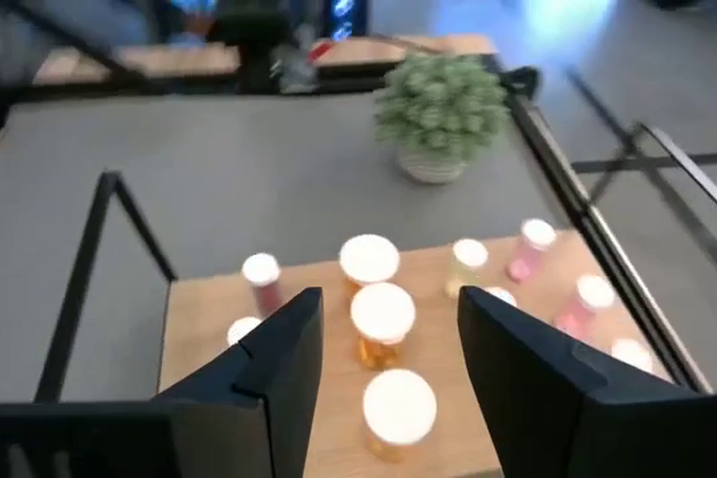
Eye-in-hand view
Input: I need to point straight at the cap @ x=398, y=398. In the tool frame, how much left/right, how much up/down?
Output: 13 mm to the right and 130 mm down.
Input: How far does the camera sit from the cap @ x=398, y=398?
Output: 267 mm.
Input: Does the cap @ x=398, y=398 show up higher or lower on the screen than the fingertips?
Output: Lower.
